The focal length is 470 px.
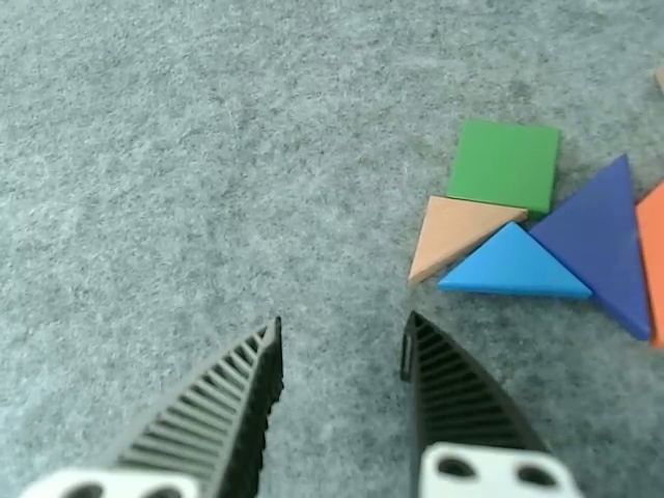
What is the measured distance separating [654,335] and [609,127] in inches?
2.98

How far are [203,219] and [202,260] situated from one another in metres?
0.019

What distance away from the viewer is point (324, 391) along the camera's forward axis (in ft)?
0.518

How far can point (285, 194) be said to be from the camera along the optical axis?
19.2 centimetres

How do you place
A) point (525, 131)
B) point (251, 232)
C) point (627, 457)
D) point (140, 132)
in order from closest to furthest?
point (627, 457), point (525, 131), point (251, 232), point (140, 132)

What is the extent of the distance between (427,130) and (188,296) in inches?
4.55

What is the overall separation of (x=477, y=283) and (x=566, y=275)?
0.085ft

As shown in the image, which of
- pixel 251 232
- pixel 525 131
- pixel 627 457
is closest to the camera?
pixel 627 457

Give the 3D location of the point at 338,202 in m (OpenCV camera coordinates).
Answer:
(0.003, -0.020, 0.184)

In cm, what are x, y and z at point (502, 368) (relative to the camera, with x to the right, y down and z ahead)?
(5.4, 3.7, 14.7)

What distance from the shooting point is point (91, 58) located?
25.3 cm

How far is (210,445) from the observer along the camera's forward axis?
8.3cm

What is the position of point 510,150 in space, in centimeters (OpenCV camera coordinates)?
(6.3, -3.5, 16.4)

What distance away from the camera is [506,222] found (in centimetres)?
15.5

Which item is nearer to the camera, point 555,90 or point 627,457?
point 627,457

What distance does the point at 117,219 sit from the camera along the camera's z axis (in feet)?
0.682

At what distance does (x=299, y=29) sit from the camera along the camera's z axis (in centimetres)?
22.1

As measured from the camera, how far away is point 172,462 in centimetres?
8.0

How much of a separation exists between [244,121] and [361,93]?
0.177 feet

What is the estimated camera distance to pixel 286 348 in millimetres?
166

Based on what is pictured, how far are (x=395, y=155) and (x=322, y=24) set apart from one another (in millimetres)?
81

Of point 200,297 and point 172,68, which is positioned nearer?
point 200,297

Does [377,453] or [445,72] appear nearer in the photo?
[377,453]
